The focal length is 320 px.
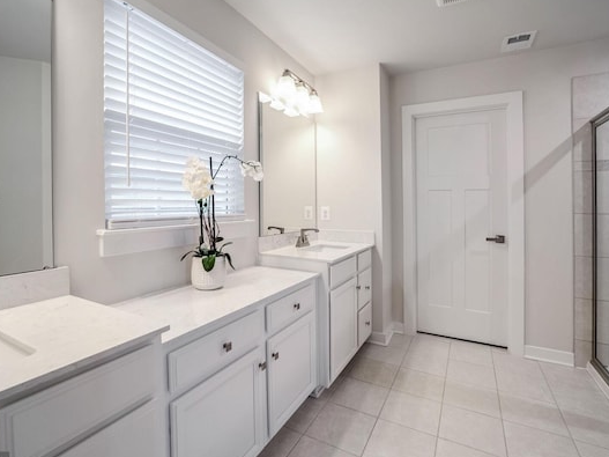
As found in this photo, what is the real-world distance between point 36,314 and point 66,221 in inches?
14.1

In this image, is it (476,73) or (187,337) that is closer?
(187,337)

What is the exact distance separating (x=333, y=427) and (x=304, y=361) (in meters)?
0.39

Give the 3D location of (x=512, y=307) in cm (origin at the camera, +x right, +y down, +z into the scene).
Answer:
(167, 63, 263)

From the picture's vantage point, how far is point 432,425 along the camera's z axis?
1783 mm

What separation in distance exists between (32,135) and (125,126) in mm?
353

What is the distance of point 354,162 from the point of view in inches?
110

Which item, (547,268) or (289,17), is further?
(547,268)

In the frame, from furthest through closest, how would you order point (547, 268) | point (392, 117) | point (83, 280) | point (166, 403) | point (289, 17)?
point (392, 117) > point (547, 268) > point (289, 17) > point (83, 280) > point (166, 403)

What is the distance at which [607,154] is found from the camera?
2.22m

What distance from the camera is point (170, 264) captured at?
1583mm

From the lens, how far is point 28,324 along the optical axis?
0.91 meters

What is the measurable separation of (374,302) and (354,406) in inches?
39.6

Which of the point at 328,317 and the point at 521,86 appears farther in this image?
the point at 521,86

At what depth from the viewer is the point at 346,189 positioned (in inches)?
112

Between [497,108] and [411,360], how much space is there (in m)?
2.15

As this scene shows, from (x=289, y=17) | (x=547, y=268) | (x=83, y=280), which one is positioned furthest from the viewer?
(x=547, y=268)

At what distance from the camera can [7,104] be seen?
3.42 feet

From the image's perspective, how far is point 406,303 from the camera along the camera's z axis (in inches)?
118

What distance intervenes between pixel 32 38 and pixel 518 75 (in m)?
3.07

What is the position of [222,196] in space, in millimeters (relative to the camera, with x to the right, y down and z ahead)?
(-492, -192, 1927)

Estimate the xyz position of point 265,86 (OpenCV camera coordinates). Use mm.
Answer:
(-277, -992, 2265)

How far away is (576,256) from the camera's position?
244cm
